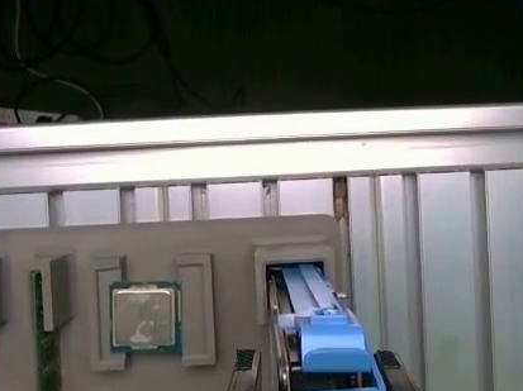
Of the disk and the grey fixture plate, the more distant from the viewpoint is the grey fixture plate.
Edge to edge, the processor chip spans 3.7 centimetres.
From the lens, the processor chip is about 26.0 centimetres away.
